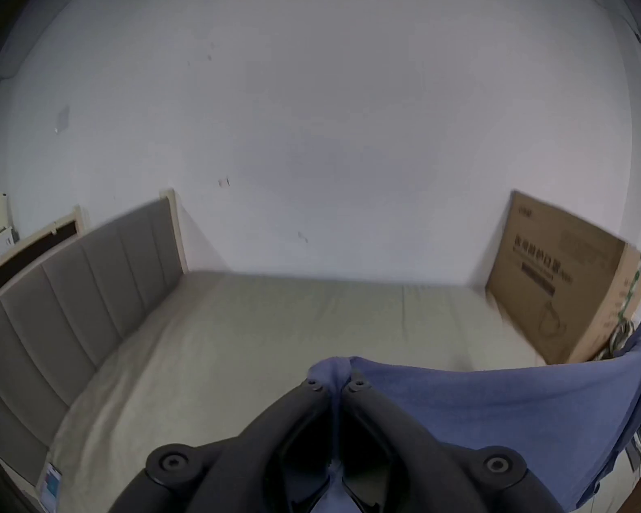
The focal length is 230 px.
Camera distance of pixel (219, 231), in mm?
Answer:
962
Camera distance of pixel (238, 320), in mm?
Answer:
716
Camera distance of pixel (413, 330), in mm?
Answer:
689
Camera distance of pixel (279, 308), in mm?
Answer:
787
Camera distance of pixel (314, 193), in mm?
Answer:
871
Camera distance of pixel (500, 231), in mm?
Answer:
851
